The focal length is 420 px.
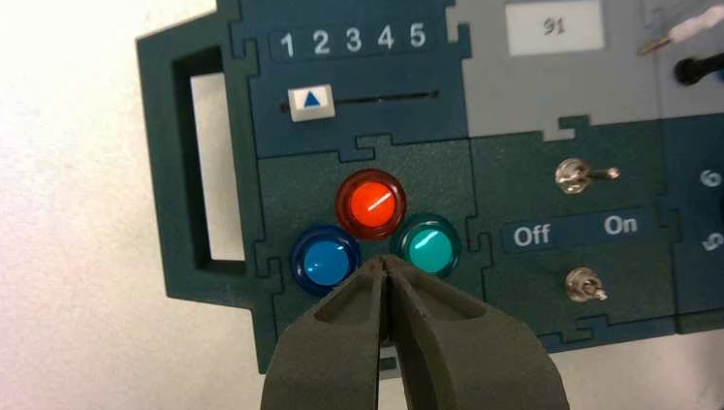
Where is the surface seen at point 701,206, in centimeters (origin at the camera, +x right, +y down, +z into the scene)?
(17.4, 0.1, 21.6)

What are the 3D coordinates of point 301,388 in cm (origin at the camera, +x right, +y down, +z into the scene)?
(-1.0, 3.1, 7.0)

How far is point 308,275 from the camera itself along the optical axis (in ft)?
0.62

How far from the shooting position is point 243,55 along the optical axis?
0.628ft

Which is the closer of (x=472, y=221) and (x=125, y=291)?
(x=472, y=221)

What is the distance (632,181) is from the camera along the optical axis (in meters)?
0.21

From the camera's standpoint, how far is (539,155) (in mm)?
207

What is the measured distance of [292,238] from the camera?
0.644ft

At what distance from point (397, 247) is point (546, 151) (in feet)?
0.29

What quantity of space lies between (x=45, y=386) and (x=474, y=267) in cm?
28.3

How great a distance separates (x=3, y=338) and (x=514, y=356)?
327 millimetres

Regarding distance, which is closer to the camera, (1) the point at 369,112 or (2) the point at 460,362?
(2) the point at 460,362

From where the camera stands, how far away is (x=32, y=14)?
25.8 cm

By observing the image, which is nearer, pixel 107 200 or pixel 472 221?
pixel 472 221

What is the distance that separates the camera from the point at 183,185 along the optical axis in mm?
192

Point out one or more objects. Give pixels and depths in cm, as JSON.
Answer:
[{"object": "small display", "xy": [554, 27], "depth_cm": 20.7}, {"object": "red button", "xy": [372, 204], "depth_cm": 19.1}]

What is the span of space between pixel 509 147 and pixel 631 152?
0.06m

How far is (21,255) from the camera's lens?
0.869 ft
